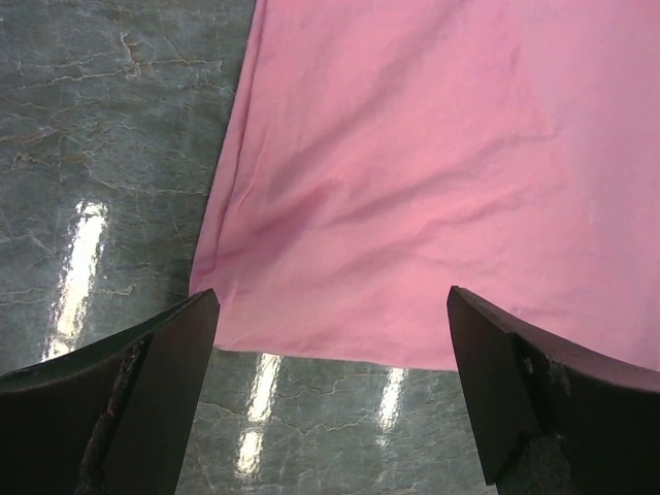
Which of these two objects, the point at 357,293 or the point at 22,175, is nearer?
the point at 22,175

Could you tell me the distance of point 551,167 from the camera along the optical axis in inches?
13.03

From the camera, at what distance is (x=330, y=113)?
0.824ft

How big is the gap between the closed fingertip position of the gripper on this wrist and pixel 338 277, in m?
0.11

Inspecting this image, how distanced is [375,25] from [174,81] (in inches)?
5.23

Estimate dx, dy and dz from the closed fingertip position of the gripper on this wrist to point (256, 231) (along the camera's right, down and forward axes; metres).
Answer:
(-0.045, -0.029, 0.088)

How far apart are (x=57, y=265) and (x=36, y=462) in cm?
16.9

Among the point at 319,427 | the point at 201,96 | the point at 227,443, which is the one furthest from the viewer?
the point at 319,427

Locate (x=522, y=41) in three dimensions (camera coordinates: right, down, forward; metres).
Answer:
(0.145, -0.161, 0.310)

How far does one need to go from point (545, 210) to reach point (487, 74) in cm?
11.9

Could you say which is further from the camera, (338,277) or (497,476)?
(338,277)

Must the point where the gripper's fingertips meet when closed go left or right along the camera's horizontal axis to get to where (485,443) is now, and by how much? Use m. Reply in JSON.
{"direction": "right", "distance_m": 0.044}

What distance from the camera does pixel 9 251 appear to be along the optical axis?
7.62 inches

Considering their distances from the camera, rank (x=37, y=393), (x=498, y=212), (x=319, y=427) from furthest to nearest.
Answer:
(x=498, y=212)
(x=319, y=427)
(x=37, y=393)

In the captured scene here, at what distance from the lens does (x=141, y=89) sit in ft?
0.69

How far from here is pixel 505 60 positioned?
305 millimetres

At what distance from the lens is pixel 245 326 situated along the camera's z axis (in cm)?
23.9

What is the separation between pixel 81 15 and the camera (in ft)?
0.65

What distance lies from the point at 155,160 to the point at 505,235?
0.832 ft

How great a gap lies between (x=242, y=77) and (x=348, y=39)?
0.07m

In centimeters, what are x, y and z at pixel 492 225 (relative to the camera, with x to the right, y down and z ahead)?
(12.0, -1.8, 31.0)

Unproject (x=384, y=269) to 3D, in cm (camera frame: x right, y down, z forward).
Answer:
(3.3, 1.4, 27.4)

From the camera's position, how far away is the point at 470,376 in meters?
0.12

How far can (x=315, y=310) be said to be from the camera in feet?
0.84

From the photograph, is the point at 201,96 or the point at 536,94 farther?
the point at 536,94

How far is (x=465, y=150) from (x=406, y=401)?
0.19 metres

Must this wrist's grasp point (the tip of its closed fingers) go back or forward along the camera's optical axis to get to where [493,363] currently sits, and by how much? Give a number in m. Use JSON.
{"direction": "back", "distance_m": 0.043}
